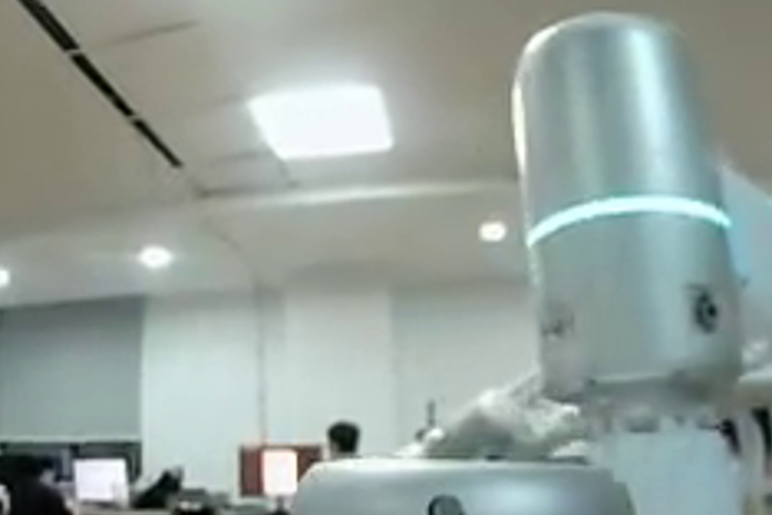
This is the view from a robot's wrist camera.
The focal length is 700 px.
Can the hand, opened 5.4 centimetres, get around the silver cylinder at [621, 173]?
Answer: No.
